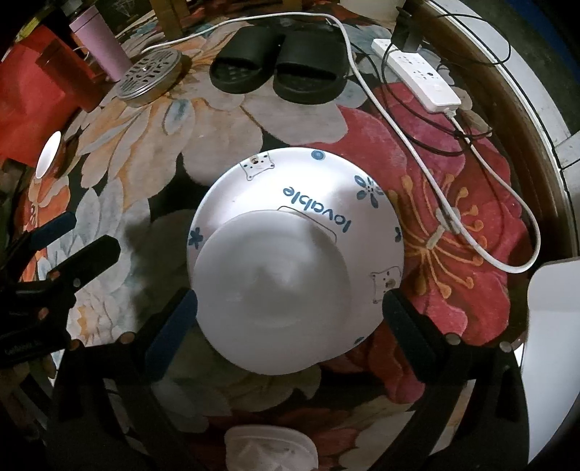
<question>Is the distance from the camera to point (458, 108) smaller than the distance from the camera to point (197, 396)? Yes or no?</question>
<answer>No.</answer>
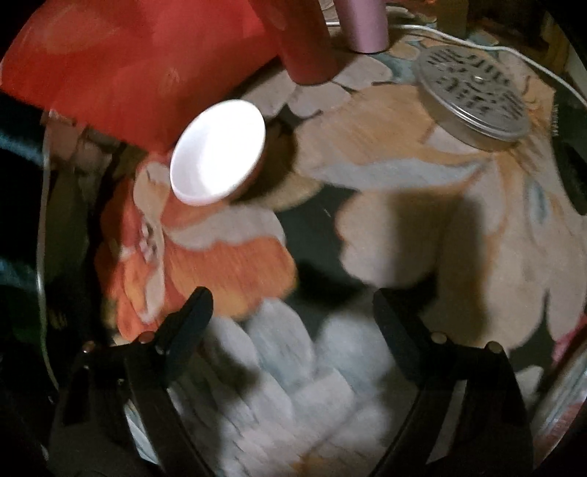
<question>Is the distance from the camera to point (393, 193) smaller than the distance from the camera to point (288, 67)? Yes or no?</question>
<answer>Yes.</answer>
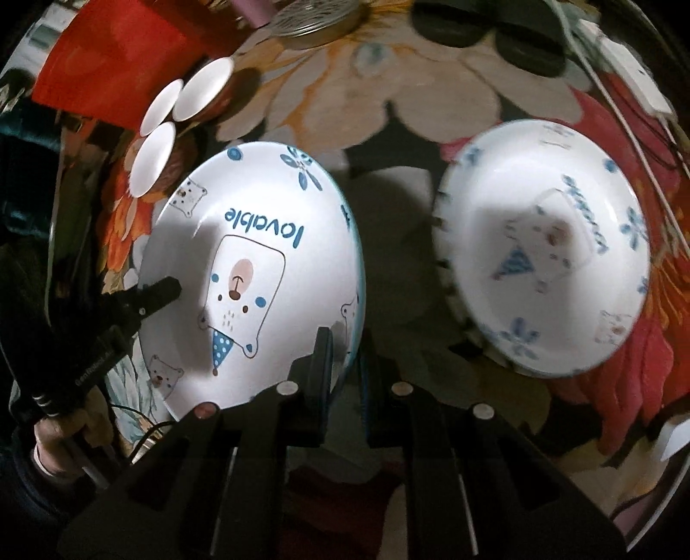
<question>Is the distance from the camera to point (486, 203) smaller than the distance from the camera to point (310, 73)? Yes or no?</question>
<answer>Yes.</answer>
